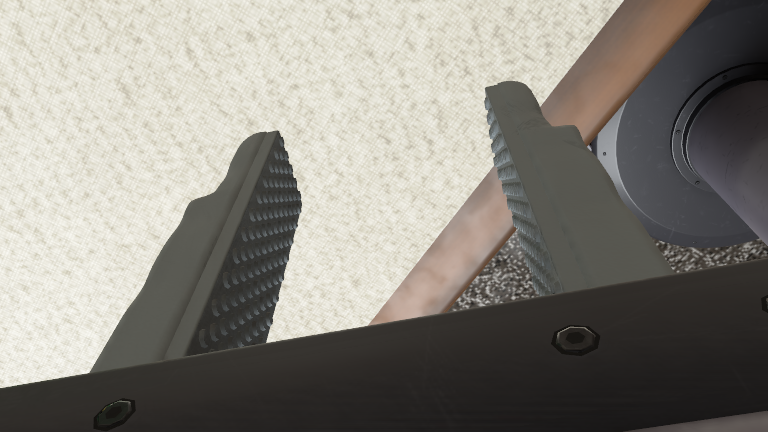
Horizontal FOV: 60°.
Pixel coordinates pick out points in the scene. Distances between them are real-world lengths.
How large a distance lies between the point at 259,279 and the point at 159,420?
7.1 cm

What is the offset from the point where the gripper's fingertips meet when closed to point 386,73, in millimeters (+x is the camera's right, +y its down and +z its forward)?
(0, -73, 243)

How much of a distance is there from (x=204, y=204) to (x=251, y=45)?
0.972 ft

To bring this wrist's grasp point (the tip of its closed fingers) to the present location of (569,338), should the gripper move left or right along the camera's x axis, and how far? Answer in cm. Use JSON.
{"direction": "right", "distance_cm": 1.7}

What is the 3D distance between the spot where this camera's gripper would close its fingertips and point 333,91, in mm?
259

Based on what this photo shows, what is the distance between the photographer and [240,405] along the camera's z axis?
0.07 meters

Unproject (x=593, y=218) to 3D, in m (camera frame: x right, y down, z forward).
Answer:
(0.033, 0.000, 0.107)

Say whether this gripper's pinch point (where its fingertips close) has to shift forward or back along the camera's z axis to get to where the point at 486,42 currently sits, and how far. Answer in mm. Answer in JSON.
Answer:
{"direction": "forward", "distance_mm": 234}

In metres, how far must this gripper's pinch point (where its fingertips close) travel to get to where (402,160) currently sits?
0.27

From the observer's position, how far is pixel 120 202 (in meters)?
0.47

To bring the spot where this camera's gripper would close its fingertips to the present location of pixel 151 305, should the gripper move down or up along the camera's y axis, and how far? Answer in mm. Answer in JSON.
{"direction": "down", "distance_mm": 34}

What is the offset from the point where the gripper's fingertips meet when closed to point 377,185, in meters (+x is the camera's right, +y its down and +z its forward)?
(-0.006, -0.003, 0.282)

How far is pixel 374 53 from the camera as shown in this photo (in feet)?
1.38

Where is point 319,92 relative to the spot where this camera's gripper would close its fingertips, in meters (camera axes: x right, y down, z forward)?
(-0.043, -0.062, 0.250)

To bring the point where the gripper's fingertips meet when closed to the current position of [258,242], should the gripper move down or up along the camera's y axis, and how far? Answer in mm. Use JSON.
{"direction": "down", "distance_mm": 25}

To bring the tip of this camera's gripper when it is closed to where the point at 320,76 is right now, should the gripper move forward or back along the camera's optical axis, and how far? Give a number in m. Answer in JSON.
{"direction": "forward", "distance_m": 0.245}

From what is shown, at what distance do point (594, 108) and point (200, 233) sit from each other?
364 mm

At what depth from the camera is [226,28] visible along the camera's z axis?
16.33 inches

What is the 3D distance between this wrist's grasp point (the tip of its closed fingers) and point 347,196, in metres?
0.29

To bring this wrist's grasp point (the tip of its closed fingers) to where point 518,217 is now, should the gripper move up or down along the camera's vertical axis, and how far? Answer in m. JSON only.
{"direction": "down", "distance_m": 0.019}
